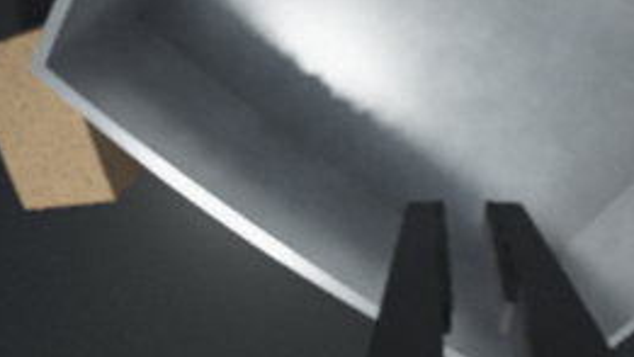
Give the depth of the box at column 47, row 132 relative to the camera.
25.9 cm.

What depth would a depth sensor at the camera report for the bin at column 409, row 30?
24.7 cm.

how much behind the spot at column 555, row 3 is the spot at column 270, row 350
15.2 cm.

